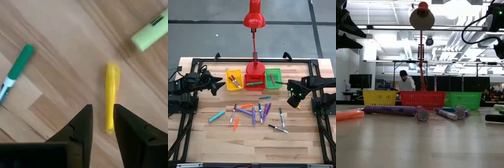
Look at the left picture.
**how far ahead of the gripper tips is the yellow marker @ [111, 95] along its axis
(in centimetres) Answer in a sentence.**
In the pointing direction, the distance still to close between the jaws and the yellow marker @ [111, 95] is 6.2 cm.

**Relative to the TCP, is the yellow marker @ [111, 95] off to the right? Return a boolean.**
True

